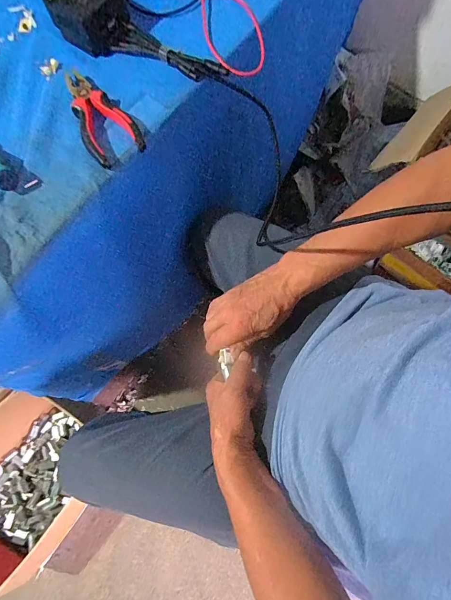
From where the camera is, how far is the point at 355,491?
0.258 m

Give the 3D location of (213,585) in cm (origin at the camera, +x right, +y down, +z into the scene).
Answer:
(-2.4, 74.4, 77.3)

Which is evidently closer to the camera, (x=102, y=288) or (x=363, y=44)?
(x=102, y=288)

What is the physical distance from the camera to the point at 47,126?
510 mm

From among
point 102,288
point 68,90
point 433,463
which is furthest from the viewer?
point 102,288

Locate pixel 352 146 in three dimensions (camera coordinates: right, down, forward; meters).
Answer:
(0.364, -0.398, 0.960)

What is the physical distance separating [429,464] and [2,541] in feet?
3.405

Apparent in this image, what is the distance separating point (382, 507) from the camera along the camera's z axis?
231 mm

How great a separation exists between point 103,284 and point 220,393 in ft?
0.970

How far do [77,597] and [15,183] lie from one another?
96.4cm

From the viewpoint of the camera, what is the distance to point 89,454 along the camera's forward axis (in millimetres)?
471

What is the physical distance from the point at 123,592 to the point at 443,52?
4.909ft

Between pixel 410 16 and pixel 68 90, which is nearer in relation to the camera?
pixel 68 90

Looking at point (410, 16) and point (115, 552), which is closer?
point (410, 16)

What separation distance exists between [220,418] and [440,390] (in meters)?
0.236

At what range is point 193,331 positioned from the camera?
38.71 inches

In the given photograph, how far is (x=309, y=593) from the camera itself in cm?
25.1

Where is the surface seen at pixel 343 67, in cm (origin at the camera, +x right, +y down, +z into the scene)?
(28.9, -51.4, 84.3)

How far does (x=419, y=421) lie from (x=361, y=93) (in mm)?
892

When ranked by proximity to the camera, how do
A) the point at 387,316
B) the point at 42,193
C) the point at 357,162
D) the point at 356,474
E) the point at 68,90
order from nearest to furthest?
1. the point at 356,474
2. the point at 387,316
3. the point at 42,193
4. the point at 68,90
5. the point at 357,162

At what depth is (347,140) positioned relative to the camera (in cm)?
95.7

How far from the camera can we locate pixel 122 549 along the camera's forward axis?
83.9 cm

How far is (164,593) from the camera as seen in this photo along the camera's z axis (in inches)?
30.19
